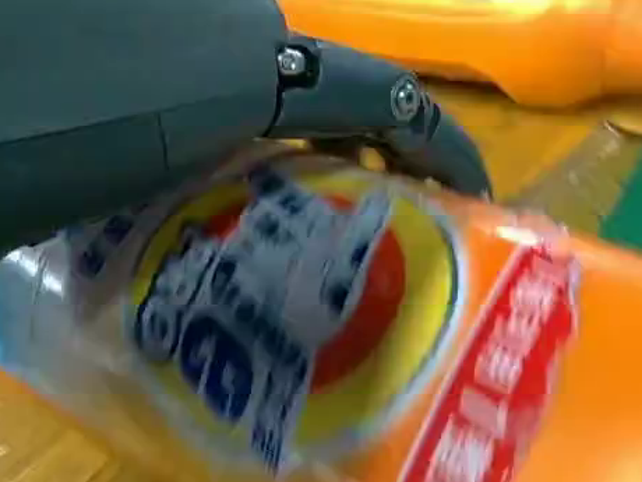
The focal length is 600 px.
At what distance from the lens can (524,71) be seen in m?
0.28

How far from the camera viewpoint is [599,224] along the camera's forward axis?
0.22 m

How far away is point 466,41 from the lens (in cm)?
28.1

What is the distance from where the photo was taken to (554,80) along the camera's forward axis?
0.898 ft

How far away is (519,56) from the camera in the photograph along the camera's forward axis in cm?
27.2

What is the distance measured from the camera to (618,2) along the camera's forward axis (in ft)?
0.83

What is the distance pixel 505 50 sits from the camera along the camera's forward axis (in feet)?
0.90
